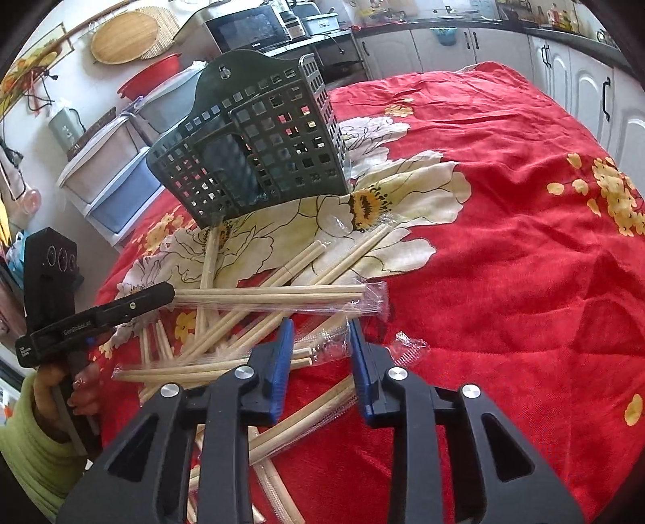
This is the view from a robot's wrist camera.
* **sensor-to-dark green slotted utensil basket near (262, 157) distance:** 0.180 metres.
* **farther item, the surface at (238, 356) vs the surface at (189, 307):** The surface at (189, 307).
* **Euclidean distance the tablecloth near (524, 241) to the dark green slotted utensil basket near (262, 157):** 0.197 metres.
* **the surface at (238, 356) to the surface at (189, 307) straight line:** 0.086 metres.
